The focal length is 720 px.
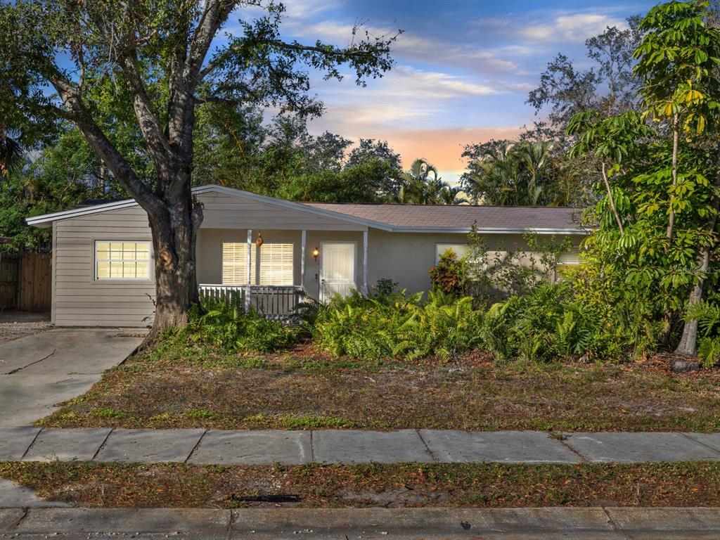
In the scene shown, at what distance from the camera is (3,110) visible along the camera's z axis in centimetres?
1178

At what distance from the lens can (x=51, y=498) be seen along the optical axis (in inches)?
217

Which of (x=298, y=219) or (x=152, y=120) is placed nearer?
(x=152, y=120)

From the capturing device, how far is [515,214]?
20.4 m

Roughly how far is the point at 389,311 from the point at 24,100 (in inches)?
295

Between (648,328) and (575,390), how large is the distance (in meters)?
3.12

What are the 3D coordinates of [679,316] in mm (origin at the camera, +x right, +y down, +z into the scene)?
(5618, 822, 12641)

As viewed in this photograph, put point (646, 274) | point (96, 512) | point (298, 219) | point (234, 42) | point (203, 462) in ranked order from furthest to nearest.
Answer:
point (298, 219), point (234, 42), point (646, 274), point (203, 462), point (96, 512)

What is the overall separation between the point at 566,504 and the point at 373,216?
14.9m

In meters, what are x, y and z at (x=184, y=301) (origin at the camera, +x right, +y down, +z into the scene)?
(-3.30, 0.59, 13.54)

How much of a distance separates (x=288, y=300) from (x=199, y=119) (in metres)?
10.7

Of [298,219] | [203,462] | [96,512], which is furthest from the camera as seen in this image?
[298,219]

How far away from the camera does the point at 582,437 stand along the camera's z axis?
24.4 feet

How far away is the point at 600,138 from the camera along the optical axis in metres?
11.7

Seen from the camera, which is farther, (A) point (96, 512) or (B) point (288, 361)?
(B) point (288, 361)

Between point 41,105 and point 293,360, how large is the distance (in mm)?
6056

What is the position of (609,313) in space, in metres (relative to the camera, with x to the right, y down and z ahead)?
(4.36, 0.76, 12.57)

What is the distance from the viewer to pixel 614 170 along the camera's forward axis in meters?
11.9

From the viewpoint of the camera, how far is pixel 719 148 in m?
12.2

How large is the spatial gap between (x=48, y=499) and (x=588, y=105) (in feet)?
84.0

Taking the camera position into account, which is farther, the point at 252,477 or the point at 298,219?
the point at 298,219

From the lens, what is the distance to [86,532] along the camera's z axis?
16.3ft

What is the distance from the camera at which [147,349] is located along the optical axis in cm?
1283
